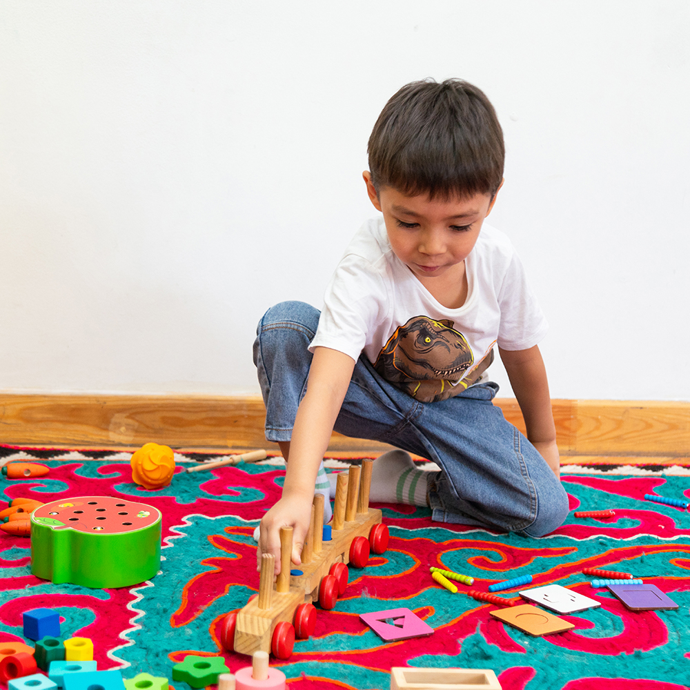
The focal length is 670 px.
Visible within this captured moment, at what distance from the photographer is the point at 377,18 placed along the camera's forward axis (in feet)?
4.14

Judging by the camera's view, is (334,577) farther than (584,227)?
No

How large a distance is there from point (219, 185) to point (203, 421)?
1.53ft

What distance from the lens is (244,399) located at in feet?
4.37

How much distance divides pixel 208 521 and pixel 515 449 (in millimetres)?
460

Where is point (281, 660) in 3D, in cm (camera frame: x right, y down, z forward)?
(-6, 28, 59)

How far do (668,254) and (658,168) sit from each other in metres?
0.18

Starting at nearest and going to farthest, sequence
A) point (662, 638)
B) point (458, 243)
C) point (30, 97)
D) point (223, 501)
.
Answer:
point (662, 638) → point (458, 243) → point (223, 501) → point (30, 97)

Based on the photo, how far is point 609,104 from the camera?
1325 mm

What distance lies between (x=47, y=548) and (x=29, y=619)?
0.43ft

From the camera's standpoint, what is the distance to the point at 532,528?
3.09ft

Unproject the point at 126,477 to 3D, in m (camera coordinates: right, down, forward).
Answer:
(-0.37, 0.22, 1.12)

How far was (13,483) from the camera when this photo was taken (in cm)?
105

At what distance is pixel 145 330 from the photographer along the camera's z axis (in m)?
1.32

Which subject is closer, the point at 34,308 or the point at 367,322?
the point at 367,322

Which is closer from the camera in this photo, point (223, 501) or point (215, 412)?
point (223, 501)

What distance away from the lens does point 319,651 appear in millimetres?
609

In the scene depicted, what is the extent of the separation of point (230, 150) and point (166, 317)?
0.35 m

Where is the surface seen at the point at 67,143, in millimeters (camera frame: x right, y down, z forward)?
(-526, -381, 1263)

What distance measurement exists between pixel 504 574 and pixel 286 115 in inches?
35.9

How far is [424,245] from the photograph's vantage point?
30.5 inches

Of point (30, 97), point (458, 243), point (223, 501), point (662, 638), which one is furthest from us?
point (30, 97)

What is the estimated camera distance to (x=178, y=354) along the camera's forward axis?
1.33 meters
